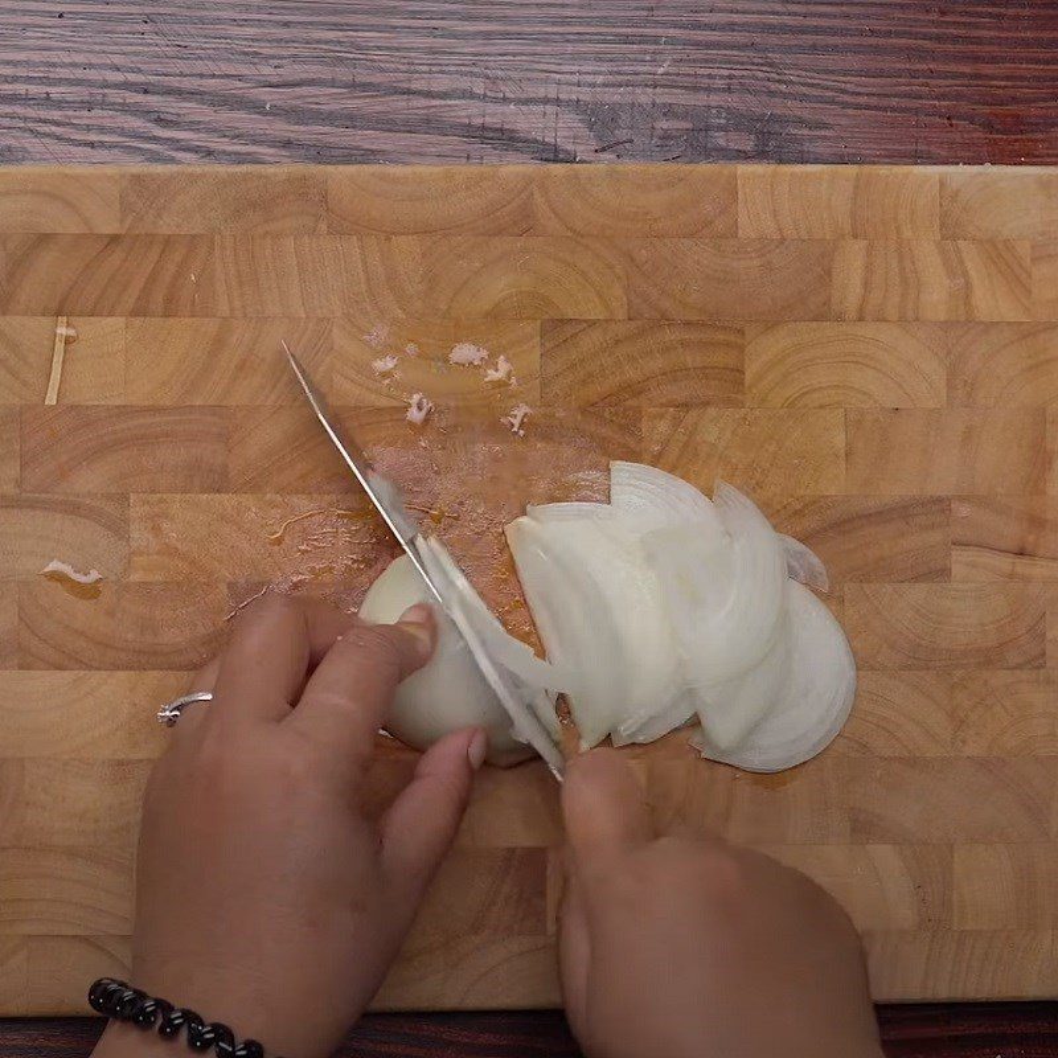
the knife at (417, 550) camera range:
50.6 centimetres
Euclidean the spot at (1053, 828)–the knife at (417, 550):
23.2 centimetres
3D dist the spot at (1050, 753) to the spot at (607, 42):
28.7 centimetres
